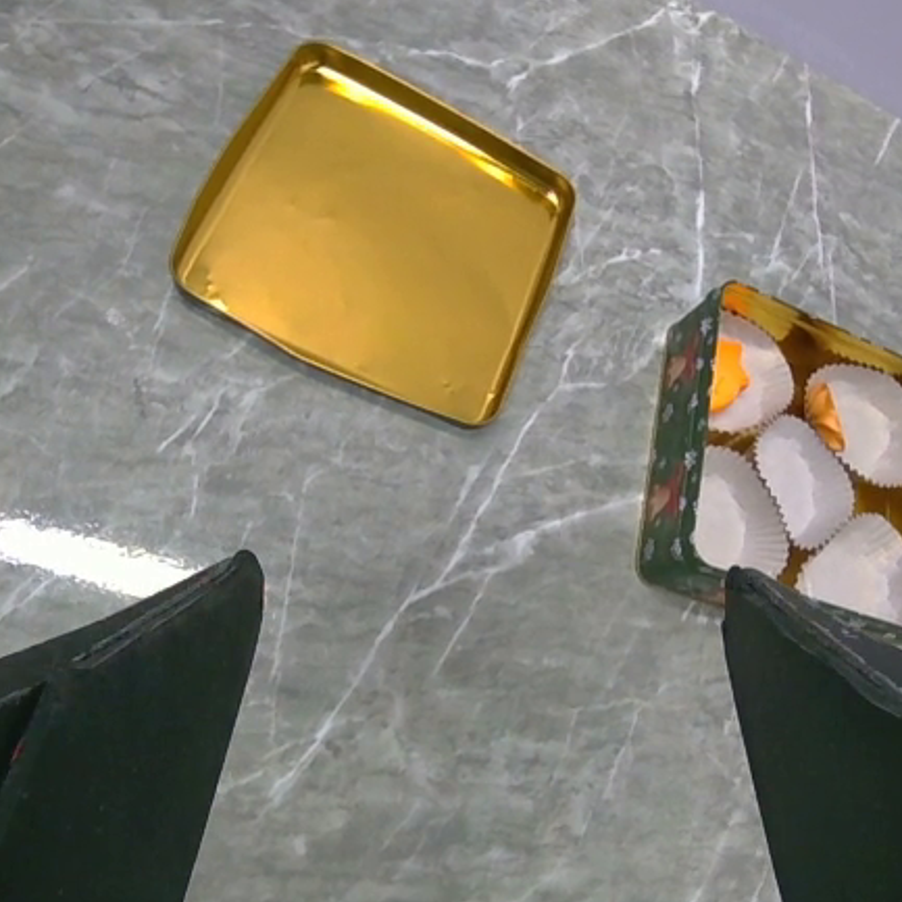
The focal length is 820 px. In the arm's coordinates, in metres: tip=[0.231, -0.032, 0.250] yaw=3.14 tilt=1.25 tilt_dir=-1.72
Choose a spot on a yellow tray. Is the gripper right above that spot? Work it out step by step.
Yellow tray: at (369, 230)
Going straight down, the gripper lands at: (293, 689)
Offset right in the image ≈ 0.014 m
Offset up in the image ≈ 0.239 m
Image right, in the arm's axes = (cos(yaw), sin(yaw)) = (cos(3.14), sin(3.14)) = (-1.000, 0.002)
Image up, in the arm's axes = (-sin(yaw), cos(yaw)) = (-0.002, -1.000)
Move = offset right × image right + offset up × image up = 0.014 × (-1.000, 0.002) + 0.239 × (-0.002, -1.000) = (-0.014, -0.239) m
Goal = tip + move = (0.231, -0.032) + (-0.014, -0.239) = (0.217, -0.271) m
Length of the move = √((-0.014)² + (-0.239)²) = 0.239 m
Lined up (within 0.02 m)? 0.239 ≥ 0.02, so no
